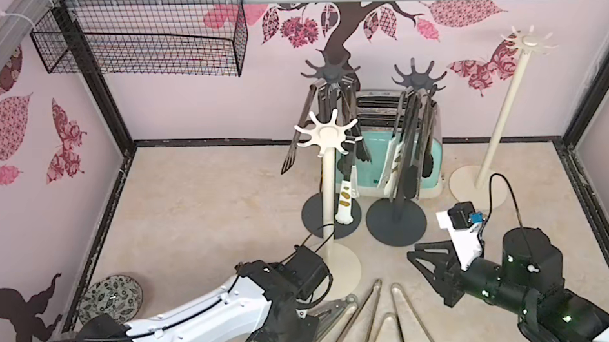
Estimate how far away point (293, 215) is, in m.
1.084
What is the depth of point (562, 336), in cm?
56.0
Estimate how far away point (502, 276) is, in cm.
62.4
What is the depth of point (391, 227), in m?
1.064
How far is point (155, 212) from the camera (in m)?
1.092
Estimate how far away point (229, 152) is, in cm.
122.1
